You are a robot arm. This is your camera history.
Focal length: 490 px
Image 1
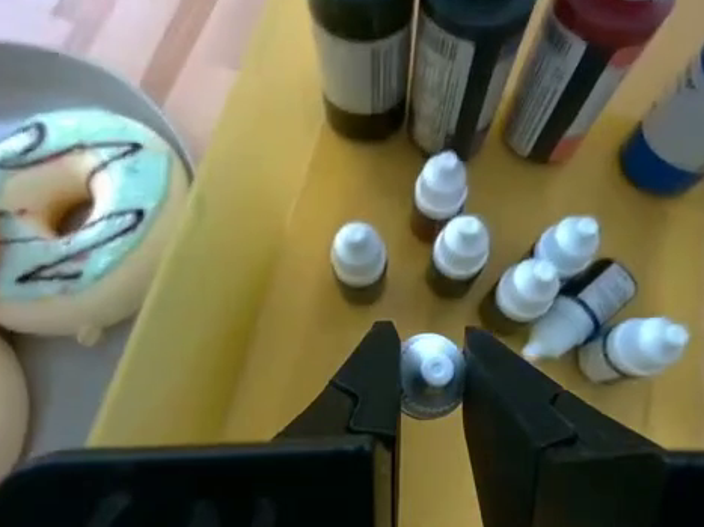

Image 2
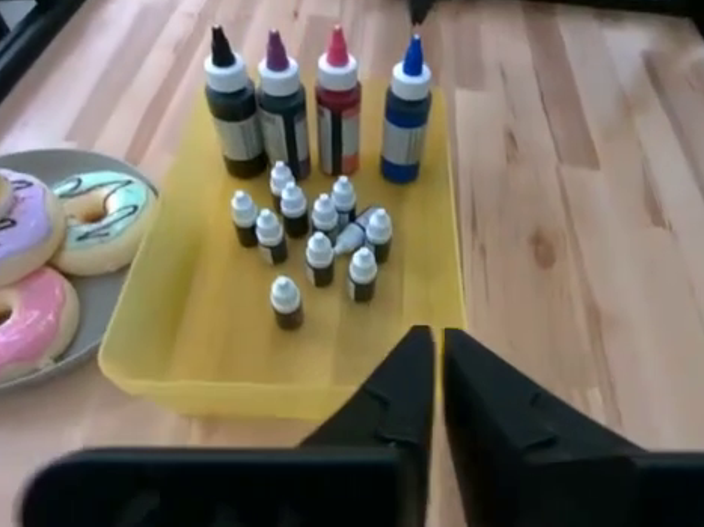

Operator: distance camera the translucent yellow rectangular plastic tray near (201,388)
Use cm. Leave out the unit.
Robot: 25.2
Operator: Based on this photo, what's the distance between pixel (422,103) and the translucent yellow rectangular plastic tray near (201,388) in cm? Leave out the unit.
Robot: 23.5
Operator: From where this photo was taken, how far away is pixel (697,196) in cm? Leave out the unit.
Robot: 40.5
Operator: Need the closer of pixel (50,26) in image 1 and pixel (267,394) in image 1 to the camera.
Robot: pixel (267,394) in image 1
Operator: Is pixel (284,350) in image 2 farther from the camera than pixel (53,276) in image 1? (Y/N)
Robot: Y
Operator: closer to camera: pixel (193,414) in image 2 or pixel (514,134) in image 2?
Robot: pixel (193,414) in image 2
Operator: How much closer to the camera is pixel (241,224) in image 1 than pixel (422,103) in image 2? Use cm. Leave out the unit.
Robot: 18.1
